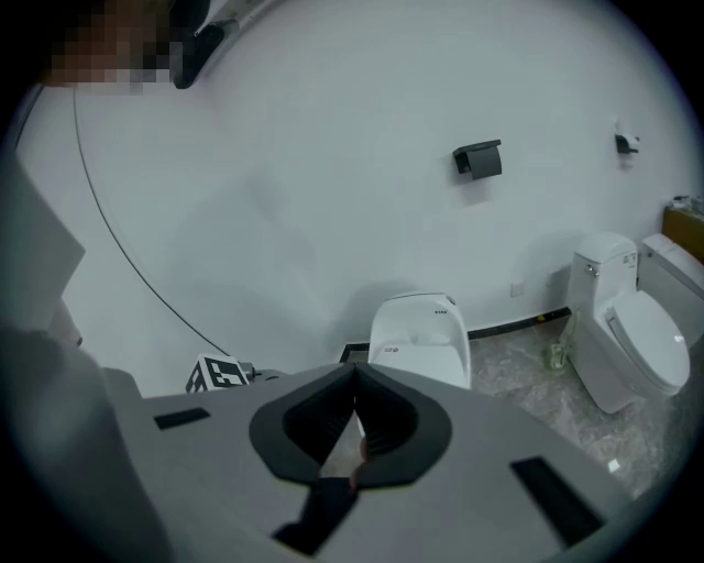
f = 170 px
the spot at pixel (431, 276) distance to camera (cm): 84
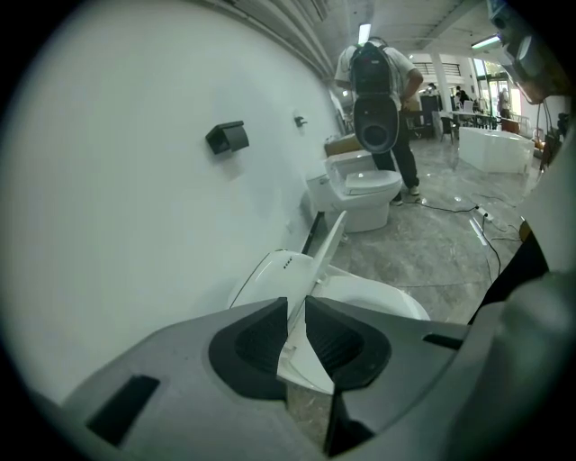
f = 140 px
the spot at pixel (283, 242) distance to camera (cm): 95
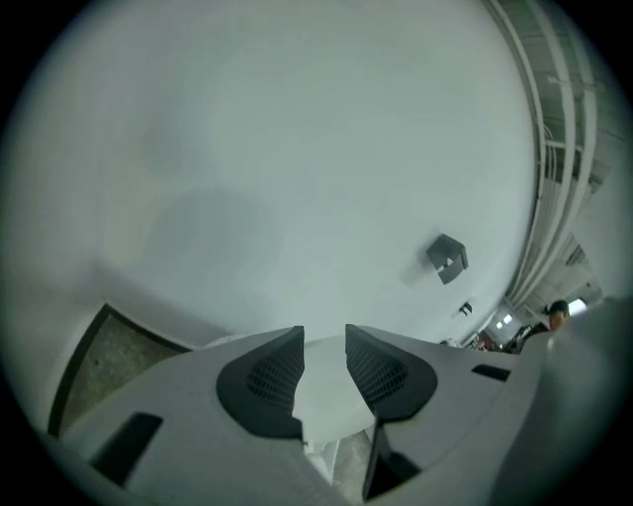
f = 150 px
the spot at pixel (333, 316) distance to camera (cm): 54
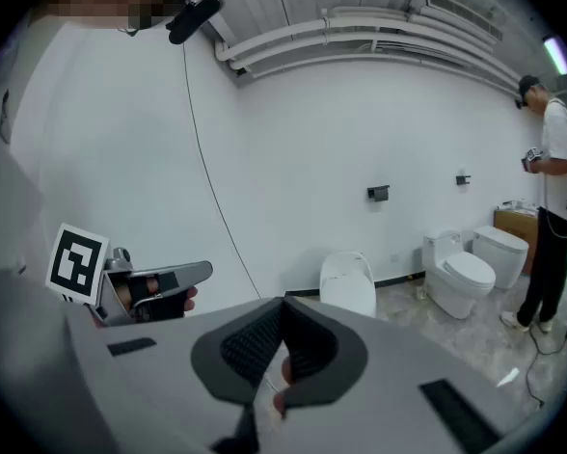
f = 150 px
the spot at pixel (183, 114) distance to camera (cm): 57
